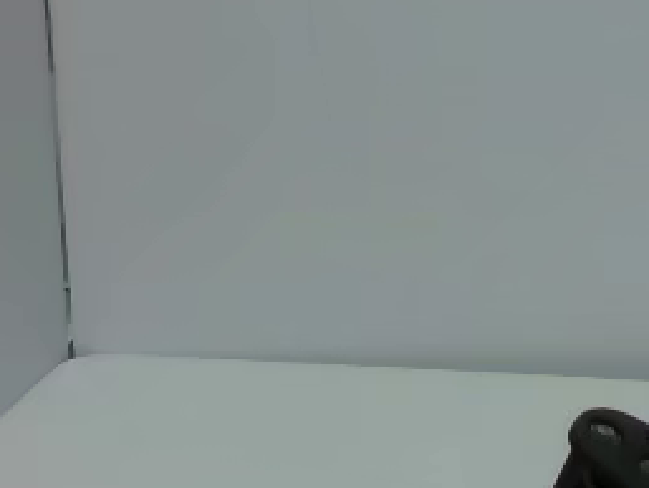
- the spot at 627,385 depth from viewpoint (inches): 33
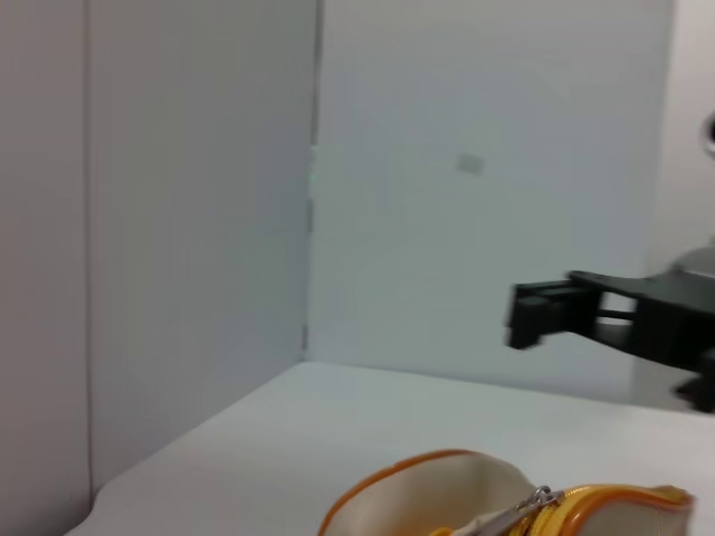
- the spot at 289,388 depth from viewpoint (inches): 31
